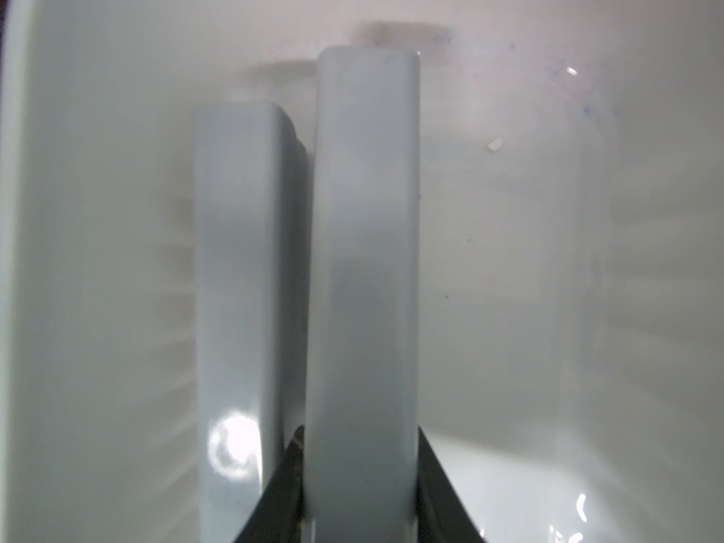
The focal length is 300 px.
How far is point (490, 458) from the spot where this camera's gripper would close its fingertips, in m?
0.052

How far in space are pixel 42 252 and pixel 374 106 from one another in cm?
8.1

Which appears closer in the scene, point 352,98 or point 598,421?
point 352,98

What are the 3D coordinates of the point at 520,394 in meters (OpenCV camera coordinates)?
(0.056, 0.041, 0.109)

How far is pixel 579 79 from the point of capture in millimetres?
105

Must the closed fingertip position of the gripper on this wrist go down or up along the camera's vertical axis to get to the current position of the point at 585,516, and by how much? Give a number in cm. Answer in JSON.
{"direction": "down", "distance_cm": 2.8}

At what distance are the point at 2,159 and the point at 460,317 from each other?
0.414 feet

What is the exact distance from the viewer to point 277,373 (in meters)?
0.088

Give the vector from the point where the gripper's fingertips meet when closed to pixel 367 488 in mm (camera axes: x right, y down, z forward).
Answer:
(2, -4, -27)

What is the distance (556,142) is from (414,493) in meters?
0.109

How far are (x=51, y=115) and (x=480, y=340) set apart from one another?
0.130 metres

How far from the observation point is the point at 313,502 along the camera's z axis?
0.068 meters

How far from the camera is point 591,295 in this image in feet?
0.344

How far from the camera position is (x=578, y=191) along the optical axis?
10.4 centimetres

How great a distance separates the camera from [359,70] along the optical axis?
0.077 meters

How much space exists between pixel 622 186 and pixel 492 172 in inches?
1.64

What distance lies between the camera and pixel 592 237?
0.342 ft

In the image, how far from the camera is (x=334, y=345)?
7.0cm

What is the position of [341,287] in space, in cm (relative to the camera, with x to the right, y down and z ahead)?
(-0.5, 0.3, 7.1)

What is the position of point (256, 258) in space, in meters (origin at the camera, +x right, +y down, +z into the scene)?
(-0.029, -0.004, 0.085)

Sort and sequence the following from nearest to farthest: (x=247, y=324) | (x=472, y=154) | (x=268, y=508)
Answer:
(x=268, y=508), (x=247, y=324), (x=472, y=154)

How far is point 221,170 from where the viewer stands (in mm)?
85

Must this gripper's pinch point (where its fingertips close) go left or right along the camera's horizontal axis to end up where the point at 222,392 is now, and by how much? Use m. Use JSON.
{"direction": "left", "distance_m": 0.039}

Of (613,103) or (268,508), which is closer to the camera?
(268,508)

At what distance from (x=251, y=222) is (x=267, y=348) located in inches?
1.32

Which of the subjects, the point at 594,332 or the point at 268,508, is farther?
the point at 594,332

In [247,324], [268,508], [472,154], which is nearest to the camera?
[268,508]
